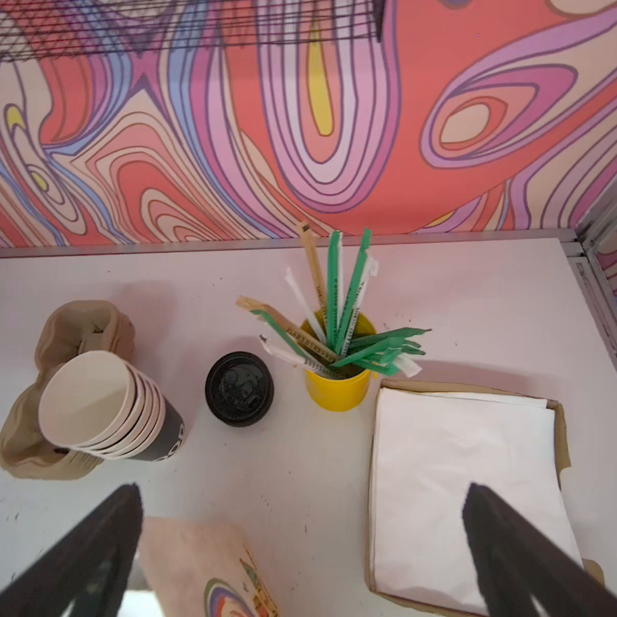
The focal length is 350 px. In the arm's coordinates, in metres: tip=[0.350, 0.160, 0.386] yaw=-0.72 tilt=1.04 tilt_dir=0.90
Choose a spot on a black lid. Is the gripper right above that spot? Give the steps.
Black lid: at (239, 388)
Spot straight below the gripper: (328, 538)
Error right in the image ≈ -0.119 m
Error up in the image ≈ 0.166 m
Image right, in the arm's axes = (cos(yaw), sin(yaw)) = (cos(-0.72), sin(-0.72)) = (0.752, -0.659)
Image up, in the arm's axes = (-sin(yaw), cos(yaw)) = (0.659, 0.752)
Move = error right × image right + error up × image up = -0.119 × (0.752, -0.659) + 0.166 × (0.659, 0.752) = (0.020, 0.203) m
Goal = tip + move = (0.350, 0.160) + (0.020, 0.203) = (0.370, 0.363) m
Length of the move = √(0.020² + 0.203²) = 0.204 m
Lined up (within 0.02 m)? 0.204 ≥ 0.02, so no
